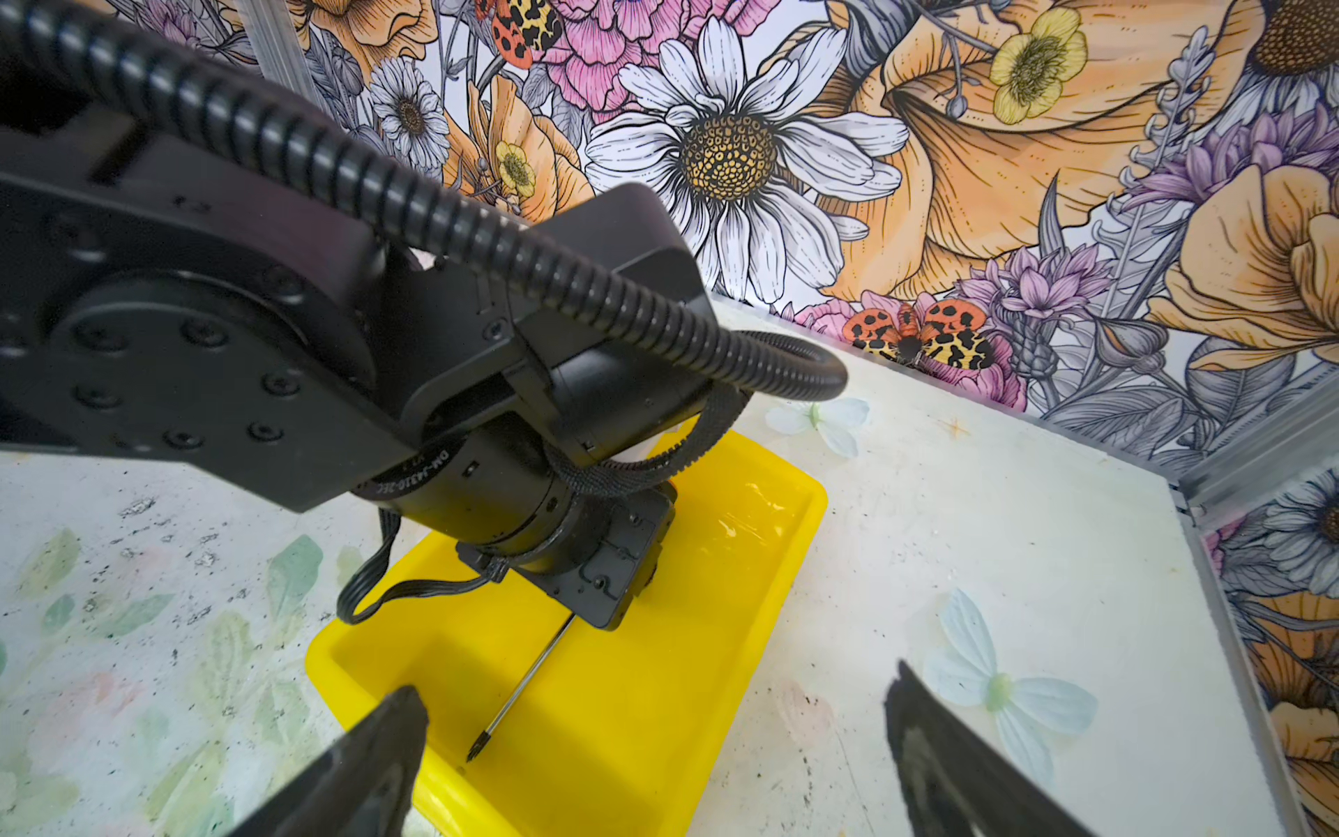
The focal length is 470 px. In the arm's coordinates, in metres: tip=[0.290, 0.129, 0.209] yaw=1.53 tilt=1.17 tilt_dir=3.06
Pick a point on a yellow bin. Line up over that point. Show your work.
Yellow bin: pixel (597, 759)
Spot straight below the gripper: (609, 806)
Offset right in the picture ≈ -0.008 m
Offset up in the picture ≈ 0.020 m
Picture right, in the arm's axes = (cos(yaw), sin(yaw)) = (cos(1.53), sin(1.53)) = (0.041, 0.999)
Picture up, in the arm's axes = (-sin(yaw), cos(yaw)) = (-0.999, 0.041)
Move = offset right * picture right + offset up * picture up = -0.008 * (0.041, 0.999) + 0.020 * (-0.999, 0.041) = (-0.020, -0.007) m
New position = tip + move = (0.290, 0.129) + (-0.020, -0.007) = (0.270, 0.122) m
Distance to move = sqrt((-0.020)^2 + (-0.007)^2) = 0.021 m
Already lined up (within 0.02 m)? 0.021 >= 0.02, so no
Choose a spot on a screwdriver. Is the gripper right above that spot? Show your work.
Screwdriver: pixel (485, 736)
Spot straight below the gripper: (609, 806)
Offset right in the picture ≈ -0.069 m
Offset up in the picture ≈ 0.028 m
Picture right, in the arm's axes = (cos(yaw), sin(yaw)) = (cos(1.53), sin(1.53)) = (0.041, 0.999)
Picture up, in the arm's axes = (-sin(yaw), cos(yaw)) = (-0.999, 0.041)
Move = offset right * picture right + offset up * picture up = -0.069 * (0.041, 0.999) + 0.028 * (-0.999, 0.041) = (-0.031, -0.068) m
New position = tip + move = (0.290, 0.129) + (-0.031, -0.068) = (0.259, 0.061) m
Distance to move = sqrt((-0.031)^2 + (-0.068)^2) = 0.075 m
Lined up (within 0.02 m)? 0.075 >= 0.02, so no
